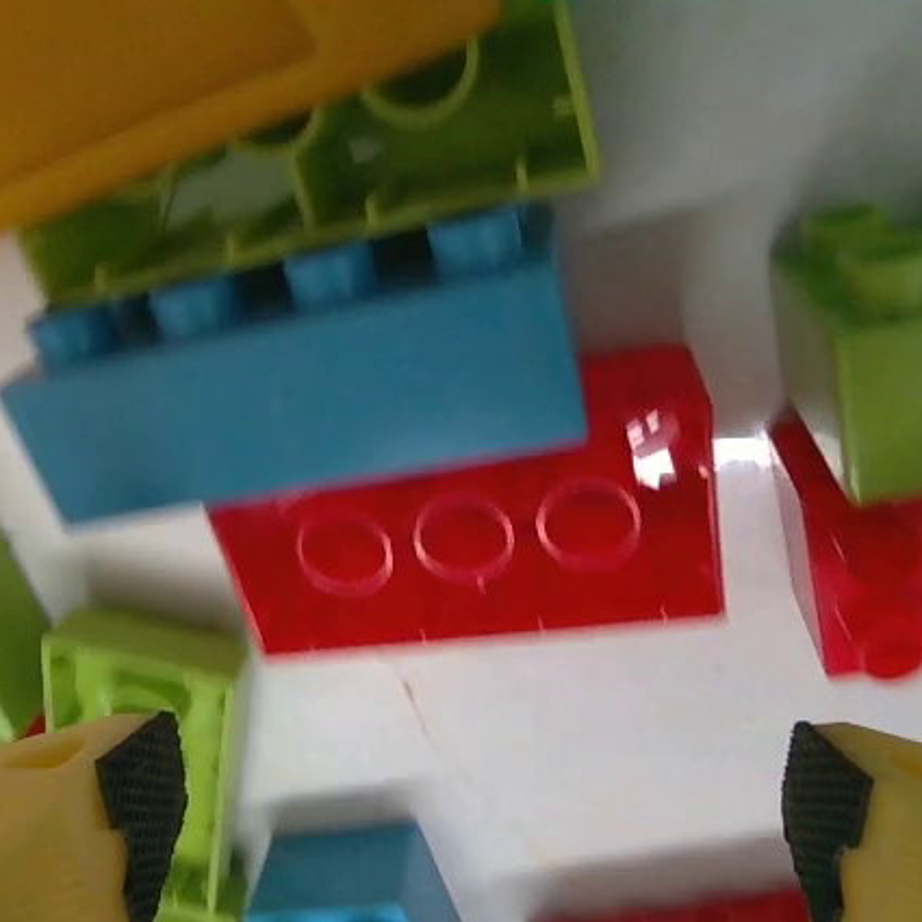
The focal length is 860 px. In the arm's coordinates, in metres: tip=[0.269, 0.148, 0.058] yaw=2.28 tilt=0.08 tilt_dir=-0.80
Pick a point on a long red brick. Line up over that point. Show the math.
Long red brick: pixel (478, 504)
Where the gripper would land: (500, 620)
Gap right in the picture ≈ -0.003 m
Gap up in the picture ≈ 0.018 m
Picture right, in the arm's axes = (cos(yaw), sin(yaw)) = (cos(2.28), sin(2.28)) = (-0.651, 0.759)
Picture up, in the arm's axes = (-sin(yaw), cos(yaw)) = (-0.759, -0.651)
Move = gap right × picture right + gap up × picture up = -0.003 × (-0.651, 0.759) + 0.018 × (-0.759, -0.651) = (-0.012, -0.014) m
Target = tip + move = (0.269, 0.148) + (-0.012, -0.014) = (0.257, 0.134) m
Distance to move = √((-0.012)² + (-0.014)²) = 0.018 m
Lined up to begin with (within 0.02 m)? 0.018 < 0.02, so yes
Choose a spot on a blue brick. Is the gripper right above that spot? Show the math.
Blue brick: pixel (293, 389)
Where the gripper would land: (500, 620)
Gap right in the picture ≈ -0.022 m
Gap up in the picture ≈ 0.037 m
Picture right, in the arm's axes = (cos(yaw), sin(yaw)) = (cos(2.28), sin(2.28)) = (-0.651, 0.759)
Picture up, in the arm's axes = (-sin(yaw), cos(yaw)) = (-0.759, -0.651)
Move = gap right × picture right + gap up × picture up = -0.022 × (-0.651, 0.759) + 0.037 × (-0.759, -0.651) = (-0.014, -0.041) m
Target = tip + move = (0.269, 0.148) + (-0.014, -0.041) = (0.255, 0.107) m
Distance to move = √((-0.014)² + (-0.041)²) = 0.043 m
Lined up (within 0.02 m)? 0.043 ≥ 0.02, so no
